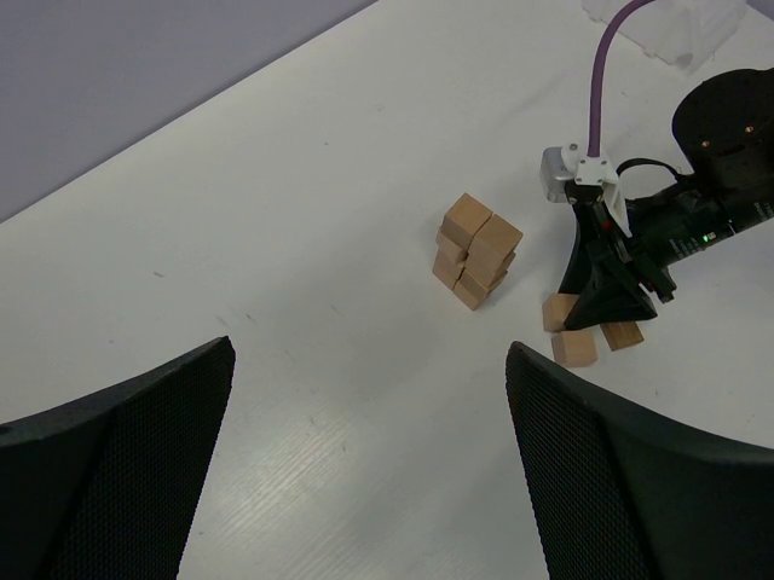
From the image, the width of the plain cube at (573, 347) is estimated at 3.9 cm.
